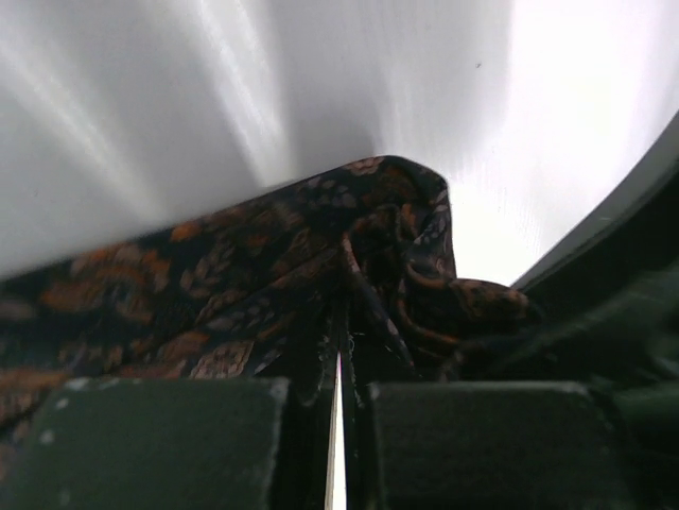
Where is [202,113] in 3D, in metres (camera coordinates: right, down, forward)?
(-0.030, -0.032, 0.081)

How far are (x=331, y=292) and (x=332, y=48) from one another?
0.232 feet

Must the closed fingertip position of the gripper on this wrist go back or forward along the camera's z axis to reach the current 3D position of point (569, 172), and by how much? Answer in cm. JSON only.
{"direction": "forward", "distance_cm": 5.5}

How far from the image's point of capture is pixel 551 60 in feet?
0.49

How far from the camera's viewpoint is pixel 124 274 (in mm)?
90

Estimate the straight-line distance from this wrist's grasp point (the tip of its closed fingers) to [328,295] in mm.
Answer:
21

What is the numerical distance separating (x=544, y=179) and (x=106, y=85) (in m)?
0.18

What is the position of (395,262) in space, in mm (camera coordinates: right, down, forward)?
(15, -1, 133)

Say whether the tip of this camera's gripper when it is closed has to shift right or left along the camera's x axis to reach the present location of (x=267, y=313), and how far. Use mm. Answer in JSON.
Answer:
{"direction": "left", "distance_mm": 22}

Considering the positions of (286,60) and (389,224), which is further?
(389,224)

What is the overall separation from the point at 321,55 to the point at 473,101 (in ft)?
0.21

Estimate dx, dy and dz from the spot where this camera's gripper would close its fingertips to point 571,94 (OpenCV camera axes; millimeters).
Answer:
(96, -92, 19)

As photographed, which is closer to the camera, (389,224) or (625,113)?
(389,224)

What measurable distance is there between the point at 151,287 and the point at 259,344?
40 millimetres

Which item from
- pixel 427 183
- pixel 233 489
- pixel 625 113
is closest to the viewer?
pixel 233 489

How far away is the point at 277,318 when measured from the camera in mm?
124

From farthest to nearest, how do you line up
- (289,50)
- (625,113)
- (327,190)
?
(625,113)
(327,190)
(289,50)

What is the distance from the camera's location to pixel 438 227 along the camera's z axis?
0.14 metres

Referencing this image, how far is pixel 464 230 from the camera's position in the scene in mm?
169

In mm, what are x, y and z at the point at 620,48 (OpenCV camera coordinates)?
(120, -98, 175)

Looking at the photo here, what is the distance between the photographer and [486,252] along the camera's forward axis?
192 mm

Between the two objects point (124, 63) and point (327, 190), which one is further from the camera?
point (327, 190)

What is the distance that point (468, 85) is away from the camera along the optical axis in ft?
0.42

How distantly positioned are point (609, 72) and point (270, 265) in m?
0.18

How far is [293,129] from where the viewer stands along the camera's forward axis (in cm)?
9.6

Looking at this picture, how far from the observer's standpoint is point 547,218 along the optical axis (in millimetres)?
217
